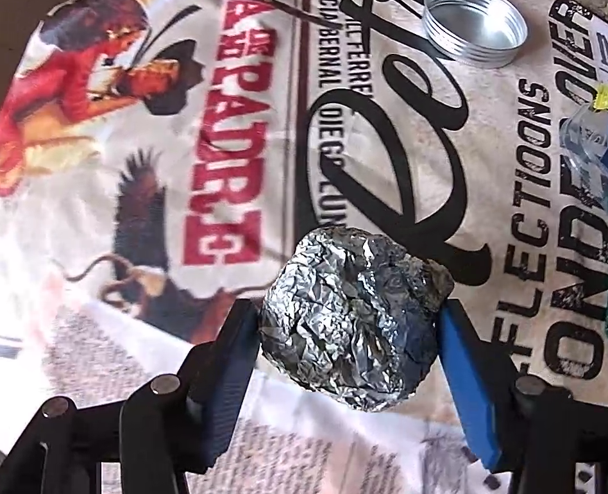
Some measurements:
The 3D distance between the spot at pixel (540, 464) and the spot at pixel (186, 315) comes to 14.9 cm.
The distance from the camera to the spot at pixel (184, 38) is 21.5 cm.
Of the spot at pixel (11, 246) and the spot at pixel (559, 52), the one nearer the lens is the spot at pixel (11, 246).
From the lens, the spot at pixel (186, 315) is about 16.9 cm away.
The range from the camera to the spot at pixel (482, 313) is 16.3 cm.
